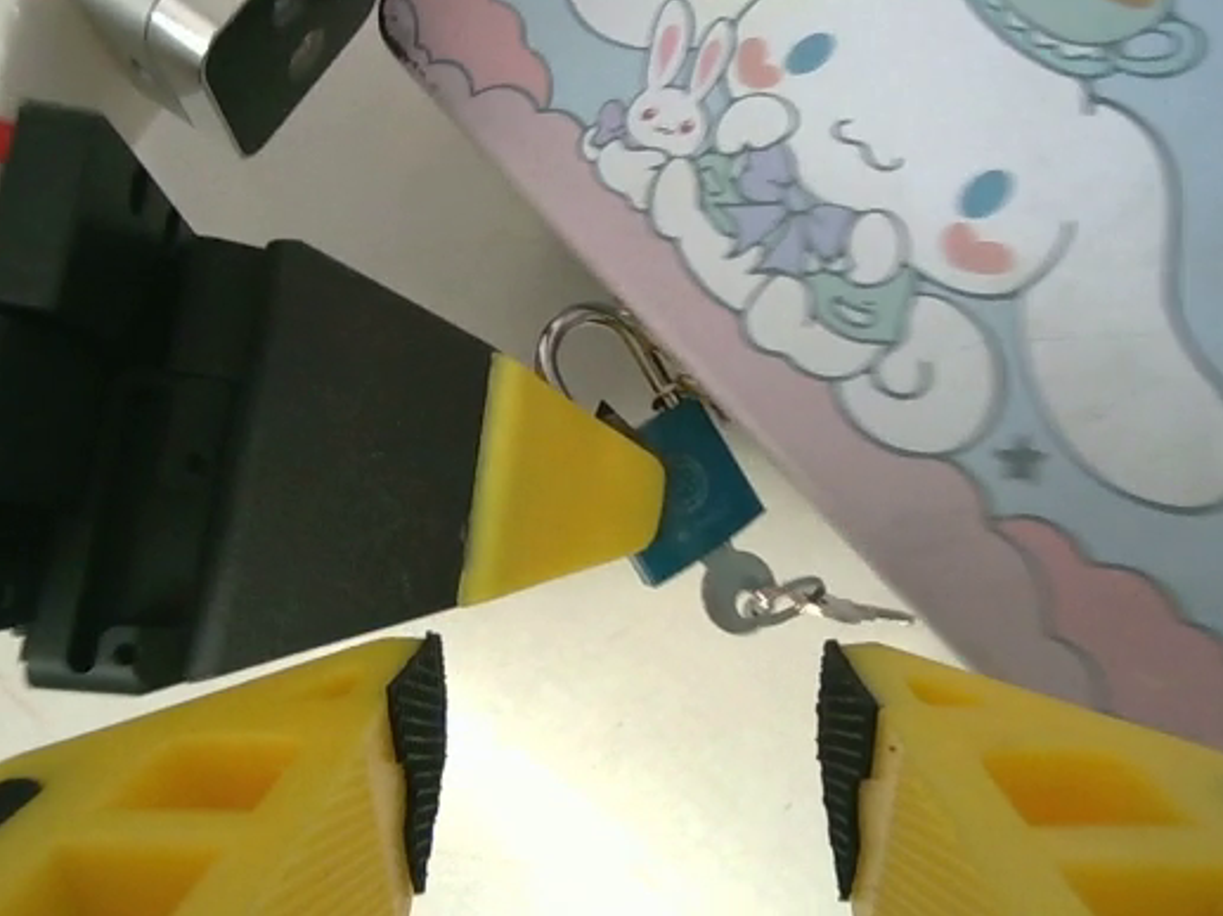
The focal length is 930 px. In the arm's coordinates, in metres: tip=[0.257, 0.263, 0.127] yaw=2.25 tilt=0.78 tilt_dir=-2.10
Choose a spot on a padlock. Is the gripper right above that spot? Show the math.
Padlock: pixel (710, 505)
Where the gripper would land: (806, 639)
Gap right in the picture ≈ -0.007 m
Gap up in the picture ≈ 0.023 m
Picture right, in the arm's axes = (cos(yaw), sin(yaw)) = (cos(2.25), sin(2.25)) = (-0.628, 0.778)
Picture up, in the arm's axes = (-sin(yaw), cos(yaw)) = (-0.778, -0.628)
Move = gap right × picture right + gap up × picture up = -0.007 × (-0.628, 0.778) + 0.023 × (-0.778, -0.628) = (-0.013, -0.020) m
Goal = tip + move = (0.257, 0.263) + (-0.013, -0.020) = (0.244, 0.243) m
Distance to move = √((-0.013)² + (-0.020)²) = 0.024 m
Lined up (within 0.02 m)? 0.024 ≥ 0.02, so no
